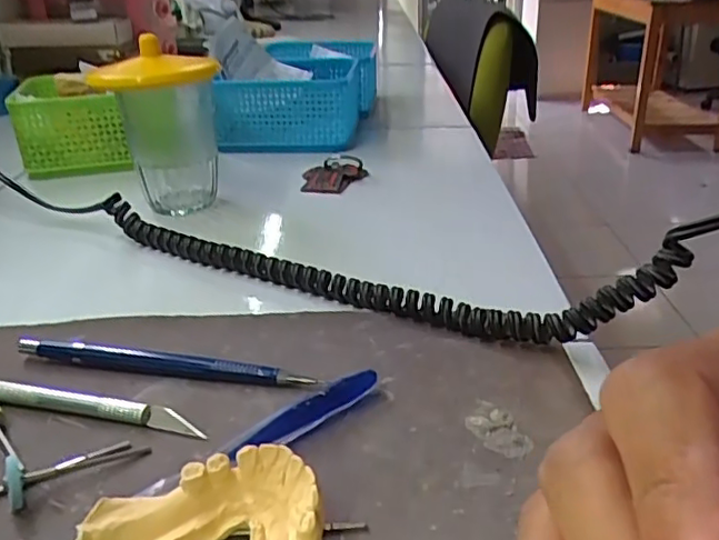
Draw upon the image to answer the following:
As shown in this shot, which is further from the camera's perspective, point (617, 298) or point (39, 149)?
point (39, 149)

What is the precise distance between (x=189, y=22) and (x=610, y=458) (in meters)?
1.290

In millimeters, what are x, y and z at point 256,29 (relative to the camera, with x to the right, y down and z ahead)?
(-192, -448, 1224)

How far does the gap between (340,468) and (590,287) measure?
1972mm

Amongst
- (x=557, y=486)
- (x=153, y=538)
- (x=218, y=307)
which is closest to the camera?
(x=557, y=486)

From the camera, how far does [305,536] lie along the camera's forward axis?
0.610 ft

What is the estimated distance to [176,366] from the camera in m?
0.288

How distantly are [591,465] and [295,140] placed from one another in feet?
1.646

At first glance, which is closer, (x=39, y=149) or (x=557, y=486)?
(x=557, y=486)

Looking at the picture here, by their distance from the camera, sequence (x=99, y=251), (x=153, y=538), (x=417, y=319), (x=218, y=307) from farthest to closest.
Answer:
(x=99, y=251) > (x=218, y=307) > (x=417, y=319) > (x=153, y=538)

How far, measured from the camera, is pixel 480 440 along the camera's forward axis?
244 mm

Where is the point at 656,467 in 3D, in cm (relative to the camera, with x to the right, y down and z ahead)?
(4.9, 3.2, 10.7)

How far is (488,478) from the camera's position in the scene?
0.745ft

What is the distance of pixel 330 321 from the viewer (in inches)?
12.78

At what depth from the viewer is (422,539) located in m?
0.205

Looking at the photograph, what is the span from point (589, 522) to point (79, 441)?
0.665 ft

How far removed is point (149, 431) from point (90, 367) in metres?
0.058

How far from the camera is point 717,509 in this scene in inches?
3.86

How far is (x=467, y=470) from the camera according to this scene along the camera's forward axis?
0.755ft

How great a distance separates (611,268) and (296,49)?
5.677 ft

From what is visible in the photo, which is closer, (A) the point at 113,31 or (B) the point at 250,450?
(B) the point at 250,450

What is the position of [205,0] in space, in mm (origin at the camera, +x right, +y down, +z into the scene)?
(-340, -594, 1453)

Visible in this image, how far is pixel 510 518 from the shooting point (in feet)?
0.694
